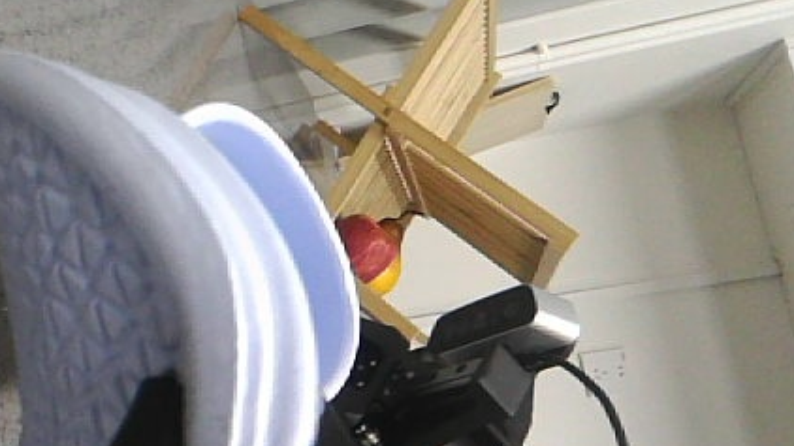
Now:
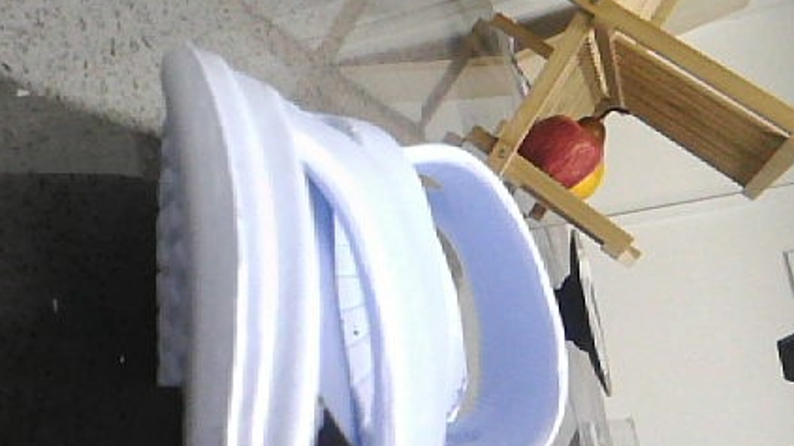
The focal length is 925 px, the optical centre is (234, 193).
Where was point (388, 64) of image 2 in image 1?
hidden
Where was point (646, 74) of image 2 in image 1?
[434, 180]
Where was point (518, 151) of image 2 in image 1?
hidden
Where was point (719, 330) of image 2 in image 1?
hidden
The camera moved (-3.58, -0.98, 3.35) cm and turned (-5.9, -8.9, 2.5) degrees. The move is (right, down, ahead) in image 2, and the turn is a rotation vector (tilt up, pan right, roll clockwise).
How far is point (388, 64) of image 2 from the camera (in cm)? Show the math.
In image 1: hidden, so can't triangulate
Depth by eye ≈ 64.0 cm
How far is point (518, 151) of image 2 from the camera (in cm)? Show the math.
In image 1: hidden, so can't triangulate
Depth by eye ≈ 87.9 cm
